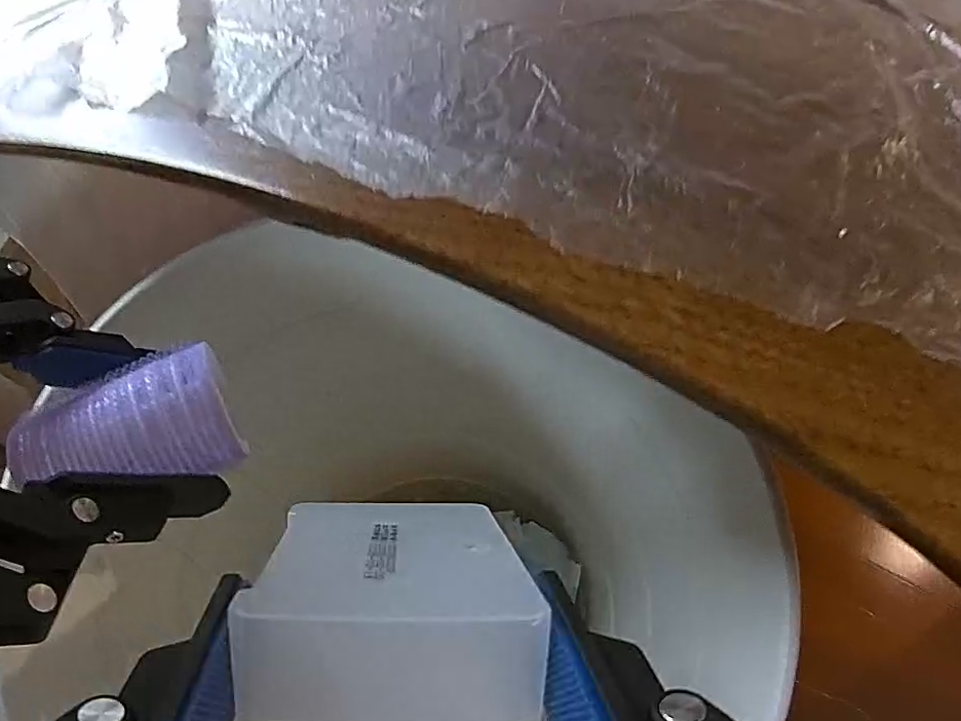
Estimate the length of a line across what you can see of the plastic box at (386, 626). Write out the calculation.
Actual size ≈ 5.6 cm
Edges: (228, 626), (550, 626)
Size in the image = 550 - 228 = 322 px
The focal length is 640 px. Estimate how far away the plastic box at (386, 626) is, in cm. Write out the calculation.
Depth = focal length * actual size / size in the image = 640 * 5.6 / 322 = 11.1 cm
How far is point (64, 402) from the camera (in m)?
0.158
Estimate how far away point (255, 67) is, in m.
0.155
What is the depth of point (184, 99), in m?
0.158
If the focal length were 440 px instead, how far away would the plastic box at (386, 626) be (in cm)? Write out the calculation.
Depth = focal length * actual size / size in the image = 440 * 5.6 / 322 = 7.7 cm
